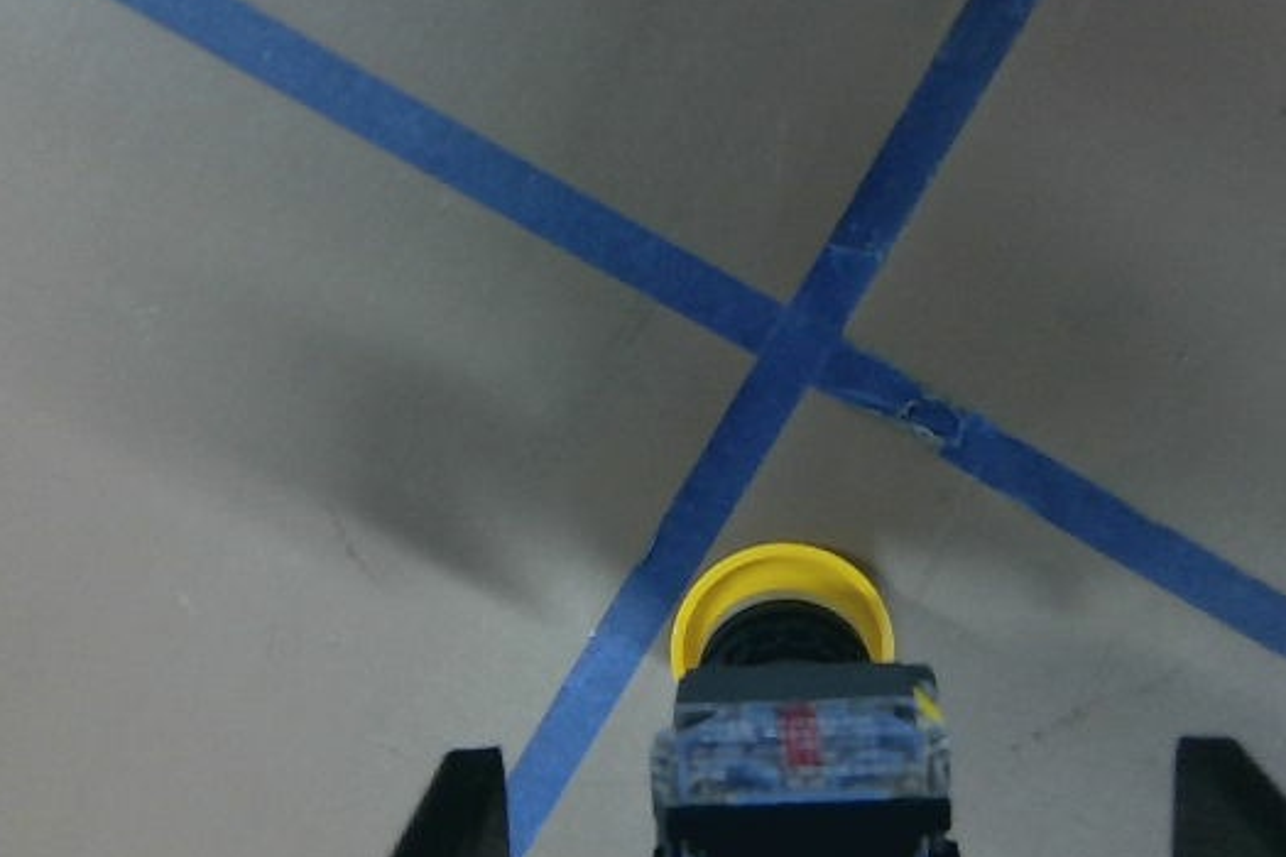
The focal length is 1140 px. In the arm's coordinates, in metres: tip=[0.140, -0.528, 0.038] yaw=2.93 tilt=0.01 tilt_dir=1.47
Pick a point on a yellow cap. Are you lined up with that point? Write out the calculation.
Yellow cap: at (763, 574)
Going straight down, the gripper lands at: (832, 771)
Gap right in the image ≈ -0.009 m
Gap up in the image ≈ 0.017 m
Image right, in the arm's axes = (cos(yaw), sin(yaw)) = (cos(2.93), sin(2.93)) = (-0.978, 0.210)
Image up, in the arm's axes = (-sin(yaw), cos(yaw)) = (-0.210, -0.978)
Move = gap right * image right + gap up * image up = -0.009 * (-0.978, 0.210) + 0.017 * (-0.210, -0.978) = (0.005, -0.019) m
Target = tip + move = (0.140, -0.528) + (0.005, -0.019) = (0.145, -0.547) m
Length of the move = sqrt(0.005^2 + (-0.019)^2) = 0.01965 m
Lined up (within 0.02 m)? 0.01965 < 0.02, so yes
